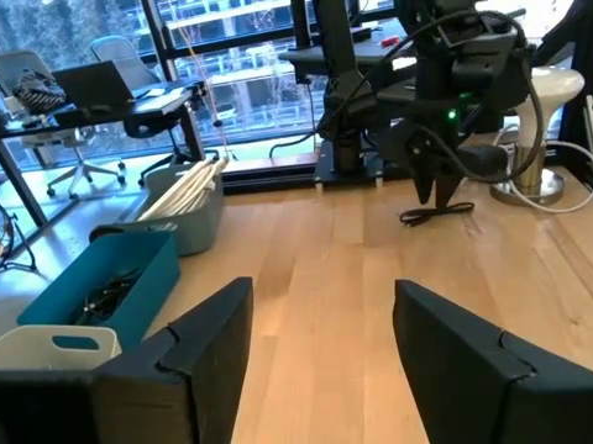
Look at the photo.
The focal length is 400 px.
Operator: What's the camera's distance to the spot at pixel [129, 101] in centimeters?
Robot: About 204.9 cm.
Operator: The spot at pixel [297, 345] is less than 66 cm from camera, true? Yes or no?
Robot: Yes.
Operator: Guess how far the spot at pixel [328, 95] is from the lens. Measure in centimeters.
Robot: About 66.8 cm.
Operator: what is distance of the spot at pixel [239, 24] to the camera
Measure in centimeters.
Robot: About 314.1 cm.
Operator: Tell me the distance from the viewpoint to the spot at pixel [466, 168]. Measure in centimeters.
Robot: About 47.3 cm.
Operator: is the camera less than 30 cm away from the spot at pixel [99, 268]
Yes or no?
Robot: No.
